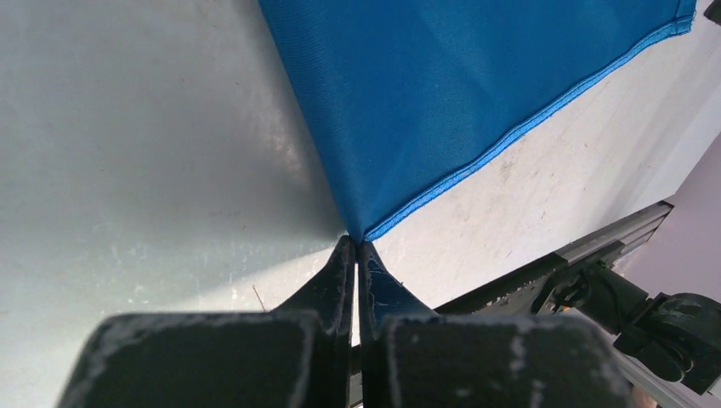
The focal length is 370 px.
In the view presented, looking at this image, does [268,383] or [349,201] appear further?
[349,201]

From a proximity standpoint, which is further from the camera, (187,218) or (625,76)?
(625,76)

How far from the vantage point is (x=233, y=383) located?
30 mm

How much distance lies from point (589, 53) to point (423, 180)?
118 millimetres

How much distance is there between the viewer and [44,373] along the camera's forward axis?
10.7cm

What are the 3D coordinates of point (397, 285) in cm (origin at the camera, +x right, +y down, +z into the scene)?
(0.9, 2.1, 9.7)

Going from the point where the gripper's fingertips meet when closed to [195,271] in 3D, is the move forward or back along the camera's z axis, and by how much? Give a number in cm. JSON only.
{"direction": "back", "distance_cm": 3.0}

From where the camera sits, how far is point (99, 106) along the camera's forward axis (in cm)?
8.1

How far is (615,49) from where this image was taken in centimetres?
19.8

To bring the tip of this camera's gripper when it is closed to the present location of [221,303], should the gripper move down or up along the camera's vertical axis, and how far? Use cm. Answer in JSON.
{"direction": "down", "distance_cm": 1.8}

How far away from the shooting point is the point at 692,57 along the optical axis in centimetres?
29.2

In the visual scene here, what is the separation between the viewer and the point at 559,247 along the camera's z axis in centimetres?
35.4

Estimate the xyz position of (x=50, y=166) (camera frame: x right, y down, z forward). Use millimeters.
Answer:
(-70, -9, 81)

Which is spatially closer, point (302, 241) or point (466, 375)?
point (466, 375)

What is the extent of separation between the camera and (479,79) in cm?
14.9

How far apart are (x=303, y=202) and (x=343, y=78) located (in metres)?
0.045

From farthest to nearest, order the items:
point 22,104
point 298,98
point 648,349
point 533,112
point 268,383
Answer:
1. point 648,349
2. point 533,112
3. point 298,98
4. point 22,104
5. point 268,383

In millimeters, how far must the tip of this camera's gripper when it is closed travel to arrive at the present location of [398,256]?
44

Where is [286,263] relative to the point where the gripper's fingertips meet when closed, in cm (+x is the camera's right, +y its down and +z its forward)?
(-2.8, 0.5, -0.7)

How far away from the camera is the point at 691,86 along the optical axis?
33.2 cm

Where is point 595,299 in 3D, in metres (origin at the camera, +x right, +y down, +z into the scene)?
(0.268, 0.108, 0.416)

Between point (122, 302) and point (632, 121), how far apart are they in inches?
13.87

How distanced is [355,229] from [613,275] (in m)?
0.410

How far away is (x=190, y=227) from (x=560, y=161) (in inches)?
9.22

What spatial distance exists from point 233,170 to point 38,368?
80 millimetres

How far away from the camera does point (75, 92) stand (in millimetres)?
77

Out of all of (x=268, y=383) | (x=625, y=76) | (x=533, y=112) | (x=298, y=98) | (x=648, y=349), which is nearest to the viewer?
(x=268, y=383)
